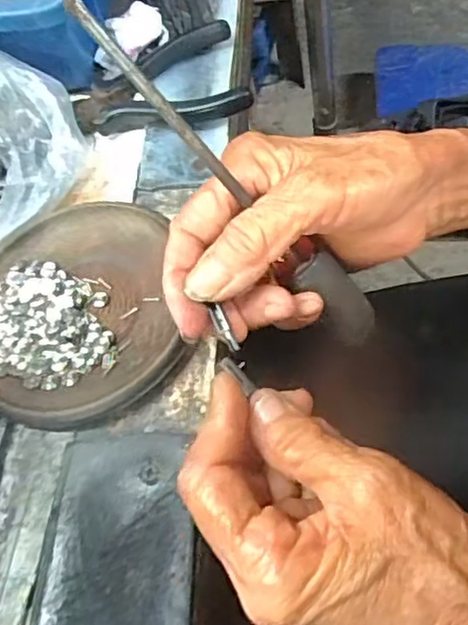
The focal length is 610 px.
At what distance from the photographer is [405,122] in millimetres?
286

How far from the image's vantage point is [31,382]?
1.007 ft

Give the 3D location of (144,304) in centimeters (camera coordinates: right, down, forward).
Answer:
(-4.1, -0.8, 31.9)

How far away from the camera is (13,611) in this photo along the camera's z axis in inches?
10.76

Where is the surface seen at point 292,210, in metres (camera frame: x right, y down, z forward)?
(0.022, -0.038, 0.217)

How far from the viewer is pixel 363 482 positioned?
19.4 centimetres

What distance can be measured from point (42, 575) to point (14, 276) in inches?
5.49

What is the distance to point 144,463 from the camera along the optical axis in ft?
0.91

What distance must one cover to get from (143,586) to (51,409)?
83 millimetres

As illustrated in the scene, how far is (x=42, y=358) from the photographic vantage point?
1.019 feet

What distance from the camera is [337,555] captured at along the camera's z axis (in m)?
0.19

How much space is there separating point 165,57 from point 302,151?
7.96 inches

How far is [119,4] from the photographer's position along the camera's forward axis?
420 mm

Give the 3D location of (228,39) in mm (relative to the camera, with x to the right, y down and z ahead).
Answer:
(-2, -184, 392)

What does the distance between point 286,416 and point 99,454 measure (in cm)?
9.6

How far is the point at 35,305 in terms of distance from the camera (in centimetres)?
32.5
